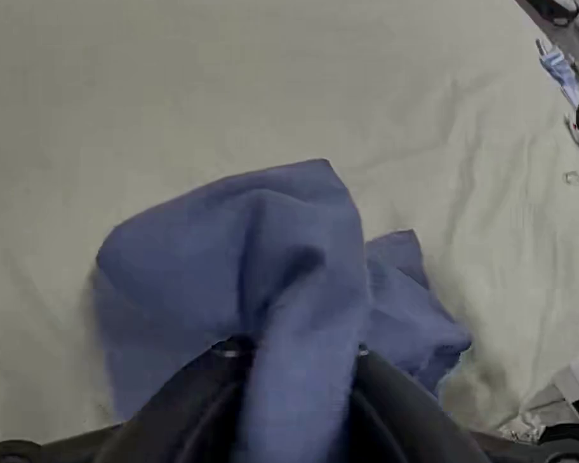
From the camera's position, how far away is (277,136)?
0.32m

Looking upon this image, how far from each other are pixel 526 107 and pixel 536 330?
39.3 cm

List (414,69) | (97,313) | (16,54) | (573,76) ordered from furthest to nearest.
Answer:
(573,76) → (414,69) → (16,54) → (97,313)

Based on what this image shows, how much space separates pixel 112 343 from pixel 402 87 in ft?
1.34

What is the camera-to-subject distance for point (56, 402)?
7.48 inches

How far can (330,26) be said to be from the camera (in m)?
0.42

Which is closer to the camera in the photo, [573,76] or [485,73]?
[485,73]

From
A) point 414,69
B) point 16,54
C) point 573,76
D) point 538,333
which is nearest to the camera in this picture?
point 16,54

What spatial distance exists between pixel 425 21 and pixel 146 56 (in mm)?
468

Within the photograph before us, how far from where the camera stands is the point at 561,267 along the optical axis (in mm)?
383

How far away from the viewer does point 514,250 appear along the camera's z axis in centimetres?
36.3

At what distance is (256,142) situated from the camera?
0.31 meters

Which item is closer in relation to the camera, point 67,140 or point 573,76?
point 67,140

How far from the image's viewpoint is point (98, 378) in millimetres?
206

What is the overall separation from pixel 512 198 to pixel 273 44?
1.136ft

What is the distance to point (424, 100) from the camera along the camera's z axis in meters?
0.41

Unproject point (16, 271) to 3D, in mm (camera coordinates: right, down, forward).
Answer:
(-190, 36, 209)

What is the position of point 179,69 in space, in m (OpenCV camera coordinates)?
(-0.108, -0.155, 0.317)

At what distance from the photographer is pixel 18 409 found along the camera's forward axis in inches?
7.00

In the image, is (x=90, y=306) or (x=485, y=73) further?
(x=485, y=73)

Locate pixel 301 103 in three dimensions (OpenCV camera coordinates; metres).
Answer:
(0.013, -0.128, 0.347)

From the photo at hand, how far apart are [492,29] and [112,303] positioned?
841 mm

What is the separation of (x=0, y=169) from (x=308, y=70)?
0.32 metres
